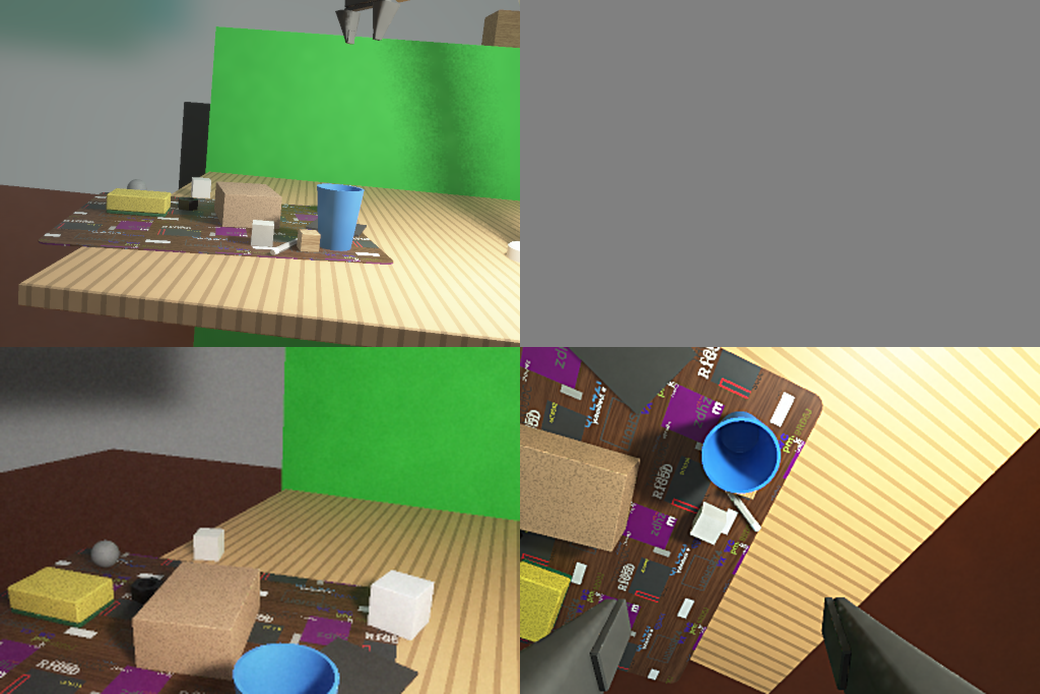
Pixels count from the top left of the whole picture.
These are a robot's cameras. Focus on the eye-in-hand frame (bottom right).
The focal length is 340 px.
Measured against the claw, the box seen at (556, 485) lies left.
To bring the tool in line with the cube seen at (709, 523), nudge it left.
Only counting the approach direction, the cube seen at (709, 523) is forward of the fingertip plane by 30 cm.
